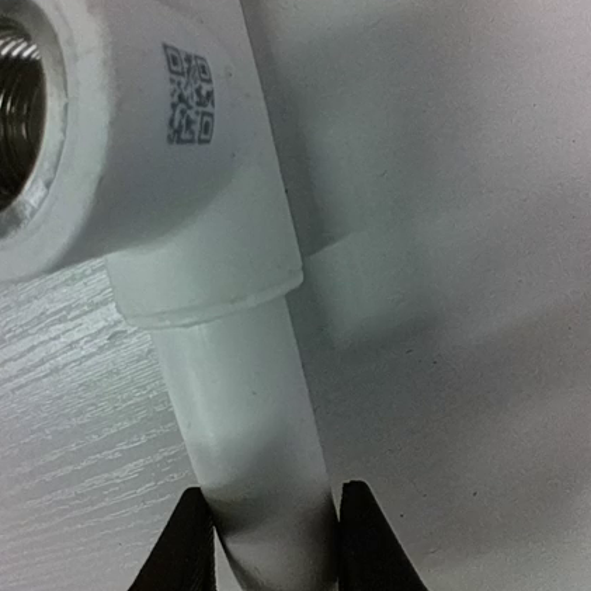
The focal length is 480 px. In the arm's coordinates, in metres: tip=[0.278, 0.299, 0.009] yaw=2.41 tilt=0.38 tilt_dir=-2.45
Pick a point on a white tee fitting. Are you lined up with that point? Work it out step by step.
White tee fitting: at (89, 122)
Where the gripper would land: (288, 502)
Offset right in the image ≈ -0.022 m
Offset up in the image ≈ 0.069 m
Image right, in the arm's axes = (cos(yaw), sin(yaw)) = (cos(2.41), sin(2.41)) = (-0.744, 0.668)
Image up, in the arm's axes = (-sin(yaw), cos(yaw)) = (-0.668, -0.744)
Move = offset right × image right + offset up × image up = -0.022 × (-0.744, 0.668) + 0.069 × (-0.668, -0.744) = (-0.030, -0.066) m
Goal = tip + move = (0.278, 0.299) + (-0.030, -0.066) = (0.248, 0.233) m
Length of the move = √((-0.030)² + (-0.066)²) = 0.072 m
Lined up (within 0.02 m)? 0.072 ≥ 0.02, so no
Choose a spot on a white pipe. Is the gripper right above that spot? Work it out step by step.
White pipe: at (233, 372)
Where the gripper would land: (288, 502)
Offset right in the image ≈ -0.010 m
Offset up in the image ≈ 0.035 m
Image right, in the arm's axes = (cos(yaw), sin(yaw)) = (cos(2.41), sin(2.41)) = (-0.744, 0.668)
Image up, in the arm's axes = (-sin(yaw), cos(yaw)) = (-0.668, -0.744)
Move = offset right × image right + offset up × image up = -0.010 × (-0.744, 0.668) + 0.035 × (-0.668, -0.744) = (-0.016, -0.033) m
Goal = tip + move = (0.278, 0.299) + (-0.016, -0.033) = (0.262, 0.266) m
Length of the move = √((-0.016)² + (-0.033)²) = 0.037 m
Lined up (within 0.02 m)? 0.037 ≥ 0.02, so no
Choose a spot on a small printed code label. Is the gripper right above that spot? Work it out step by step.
Small printed code label: at (193, 101)
Where the gripper would land: (288, 502)
Offset right in the image ≈ -0.013 m
Offset up in the image ≈ 0.073 m
Image right, in the arm's axes = (cos(yaw), sin(yaw)) = (cos(2.41), sin(2.41)) = (-0.744, 0.668)
Image up, in the arm's axes = (-sin(yaw), cos(yaw)) = (-0.668, -0.744)
Move = offset right × image right + offset up × image up = -0.013 × (-0.744, 0.668) + 0.073 × (-0.668, -0.744) = (-0.039, -0.063) m
Goal = tip + move = (0.278, 0.299) + (-0.039, -0.063) = (0.239, 0.236) m
Length of the move = √((-0.039)² + (-0.063)²) = 0.074 m
Lined up (within 0.02 m)? 0.074 ≥ 0.02, so no
